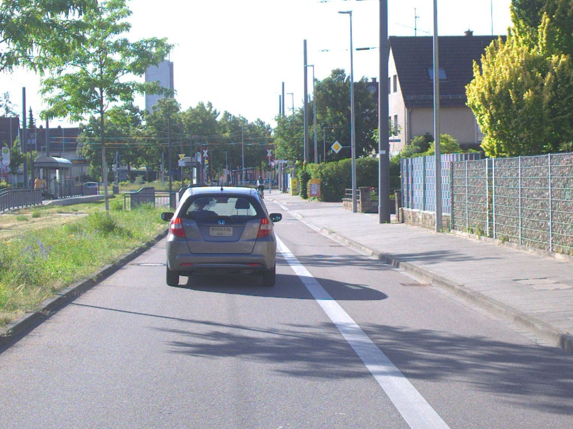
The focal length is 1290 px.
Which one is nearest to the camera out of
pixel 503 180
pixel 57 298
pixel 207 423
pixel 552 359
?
pixel 207 423

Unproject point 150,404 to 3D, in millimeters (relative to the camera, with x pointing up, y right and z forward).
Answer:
(-1384, -997, 9409)

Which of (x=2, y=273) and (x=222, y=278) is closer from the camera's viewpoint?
(x=2, y=273)

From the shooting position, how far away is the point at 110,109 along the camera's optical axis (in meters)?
32.8

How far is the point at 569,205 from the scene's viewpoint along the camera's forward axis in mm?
22963

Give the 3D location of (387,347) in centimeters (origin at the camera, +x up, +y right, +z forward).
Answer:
(-130, 99, 1271)

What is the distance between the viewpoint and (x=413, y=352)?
12295mm

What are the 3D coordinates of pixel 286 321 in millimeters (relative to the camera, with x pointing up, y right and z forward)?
(-1230, -1, 14883)

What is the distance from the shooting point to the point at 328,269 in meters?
23.7

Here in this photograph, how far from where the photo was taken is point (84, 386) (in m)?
10.1

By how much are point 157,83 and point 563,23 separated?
1077 cm

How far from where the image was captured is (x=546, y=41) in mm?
31999

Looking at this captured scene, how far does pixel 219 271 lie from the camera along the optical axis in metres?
18.5

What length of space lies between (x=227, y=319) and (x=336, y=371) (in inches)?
162

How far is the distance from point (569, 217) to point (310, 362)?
12.5 m

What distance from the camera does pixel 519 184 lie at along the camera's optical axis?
88.8ft

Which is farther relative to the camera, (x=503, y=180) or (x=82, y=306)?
(x=503, y=180)

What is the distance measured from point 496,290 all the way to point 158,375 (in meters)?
8.16

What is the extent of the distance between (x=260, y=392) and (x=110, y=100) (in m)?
22.5

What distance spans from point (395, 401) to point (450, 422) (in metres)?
0.88

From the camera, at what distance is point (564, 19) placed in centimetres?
3062

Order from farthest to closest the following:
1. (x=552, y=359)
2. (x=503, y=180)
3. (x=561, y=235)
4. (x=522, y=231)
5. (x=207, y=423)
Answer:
1. (x=503, y=180)
2. (x=522, y=231)
3. (x=561, y=235)
4. (x=552, y=359)
5. (x=207, y=423)

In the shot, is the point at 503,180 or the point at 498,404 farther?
the point at 503,180
